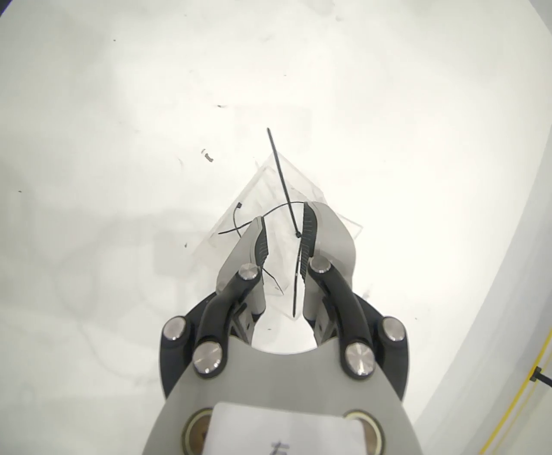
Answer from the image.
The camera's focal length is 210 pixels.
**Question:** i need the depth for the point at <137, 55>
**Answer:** 0.144 m

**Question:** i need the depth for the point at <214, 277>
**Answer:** 0.173 m

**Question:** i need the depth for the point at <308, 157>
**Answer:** 0.184 m

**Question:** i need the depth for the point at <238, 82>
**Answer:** 0.164 m

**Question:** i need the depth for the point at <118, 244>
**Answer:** 0.152 m

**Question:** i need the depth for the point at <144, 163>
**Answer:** 0.152 m

